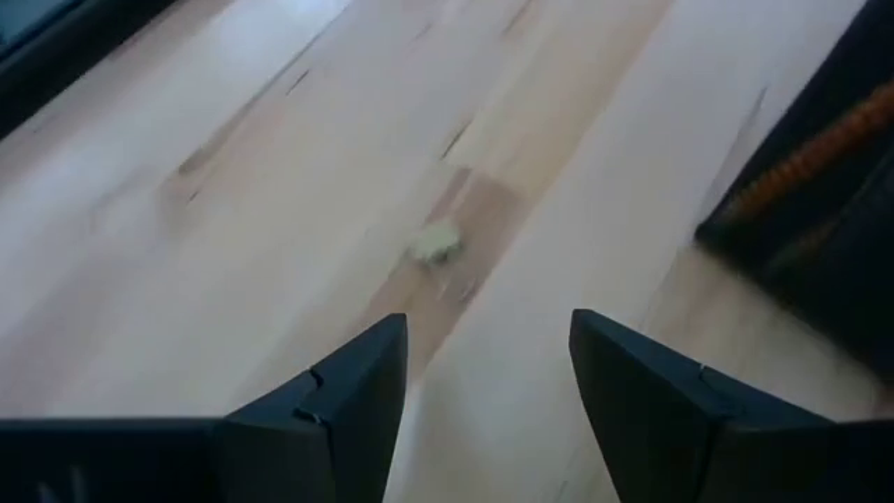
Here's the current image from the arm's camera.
<question>How far forward is the small pale clip at column 436, row 245, measured from the fingertips along where the gripper points? Give it in cm.</question>
<answer>About 4.0 centimeters.</answer>
<question>Give the two-axis move, ignoring depth, that centers the gripper on the small pale clip at column 436, row 245. Give it in cm.</question>
<answer>The move is 1.5 centimeters to the left and 0.9 centimeters up.</answer>
